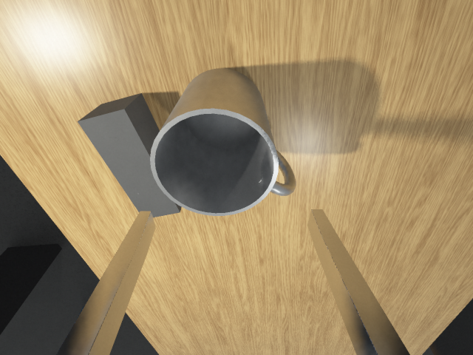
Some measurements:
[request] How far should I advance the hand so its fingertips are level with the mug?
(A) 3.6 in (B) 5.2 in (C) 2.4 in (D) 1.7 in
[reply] (B) 5.2 in
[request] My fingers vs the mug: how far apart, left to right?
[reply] 0.5 in left
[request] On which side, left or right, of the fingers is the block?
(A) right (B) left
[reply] (B) left
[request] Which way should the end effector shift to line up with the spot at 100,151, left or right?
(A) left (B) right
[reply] (A) left
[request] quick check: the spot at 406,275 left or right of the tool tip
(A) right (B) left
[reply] (A) right
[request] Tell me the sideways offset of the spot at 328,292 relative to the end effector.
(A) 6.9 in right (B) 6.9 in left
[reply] (A) 6.9 in right
